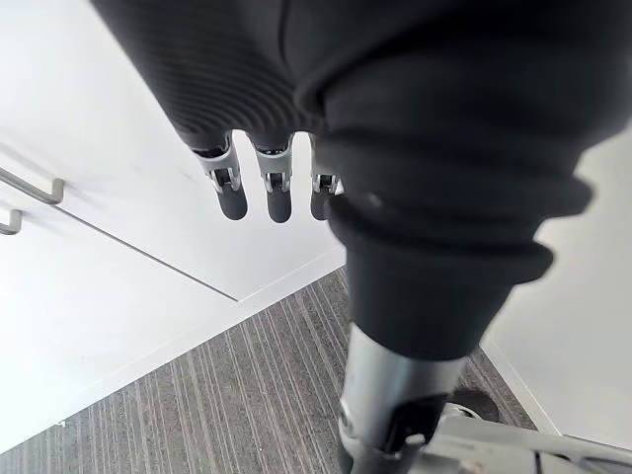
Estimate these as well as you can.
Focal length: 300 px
- Checking: how far is the spot at (x=276, y=71) from my camera right now? Reply in plain English.
- Somewhere near 0.064 m.
- How far is it from the spot at (x=503, y=271) over to the spot at (x=285, y=301)? Reply in plain English.
- That's roughly 0.591 m.
- distance from camera to the spot at (x=503, y=271)? Reply in plain English.
- 0.060 m from the camera.
- What is the distance between the camera and the spot at (x=285, y=301)? Reply in plain English.
- It's 0.629 m away.
